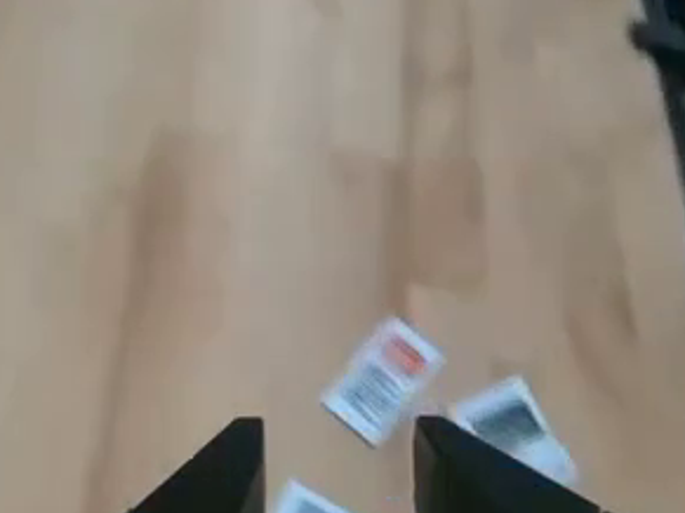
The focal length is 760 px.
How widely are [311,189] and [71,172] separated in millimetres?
122

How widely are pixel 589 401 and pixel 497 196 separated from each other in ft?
0.418

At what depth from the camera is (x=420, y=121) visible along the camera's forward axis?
463 mm

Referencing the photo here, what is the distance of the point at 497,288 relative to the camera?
417 millimetres

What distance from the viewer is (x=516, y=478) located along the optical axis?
83mm

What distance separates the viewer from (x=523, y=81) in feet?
1.699

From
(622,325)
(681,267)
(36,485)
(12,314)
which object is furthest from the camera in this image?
(681,267)

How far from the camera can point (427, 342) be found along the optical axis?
38.2cm

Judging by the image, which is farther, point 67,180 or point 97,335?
point 67,180

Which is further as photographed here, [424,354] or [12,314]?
[424,354]

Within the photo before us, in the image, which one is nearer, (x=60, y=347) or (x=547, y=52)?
(x=60, y=347)

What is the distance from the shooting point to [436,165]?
449 mm

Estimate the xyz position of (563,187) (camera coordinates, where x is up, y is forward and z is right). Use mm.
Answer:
(41, 478, 132)

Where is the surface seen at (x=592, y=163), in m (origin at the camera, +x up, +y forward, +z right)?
(0.057, 0.499, 0.155)

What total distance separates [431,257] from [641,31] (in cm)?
29.5

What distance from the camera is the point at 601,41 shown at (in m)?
0.574

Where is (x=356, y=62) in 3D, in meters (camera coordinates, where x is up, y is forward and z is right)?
(0.115, 0.470, 0.007)

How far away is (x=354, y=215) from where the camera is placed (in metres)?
0.408

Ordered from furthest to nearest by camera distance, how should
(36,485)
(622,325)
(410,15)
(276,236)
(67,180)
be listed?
(410,15)
(622,325)
(276,236)
(67,180)
(36,485)

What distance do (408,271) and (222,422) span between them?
132 mm

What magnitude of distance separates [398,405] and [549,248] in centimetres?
14.8

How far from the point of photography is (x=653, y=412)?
0.411m

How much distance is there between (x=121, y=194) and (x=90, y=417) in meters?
0.114
